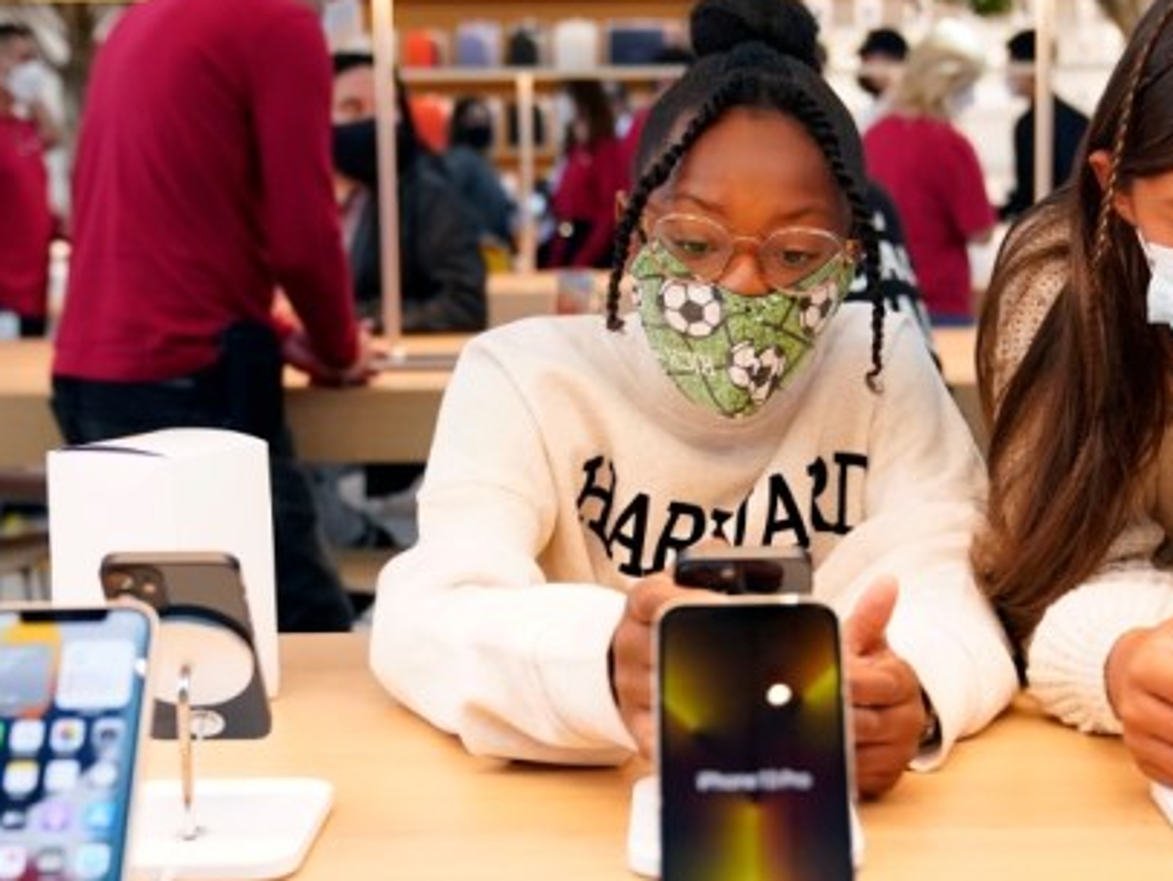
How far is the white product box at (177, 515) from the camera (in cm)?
129.5
